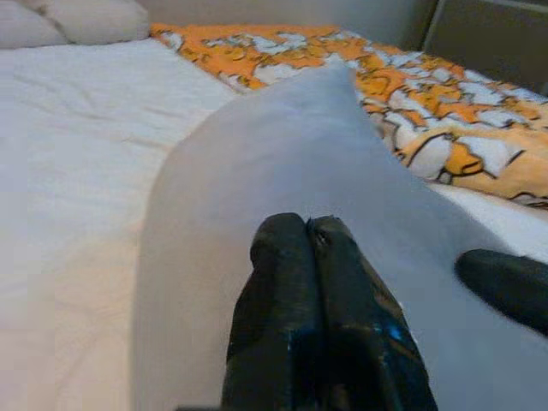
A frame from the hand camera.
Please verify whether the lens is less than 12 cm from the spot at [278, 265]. Yes.
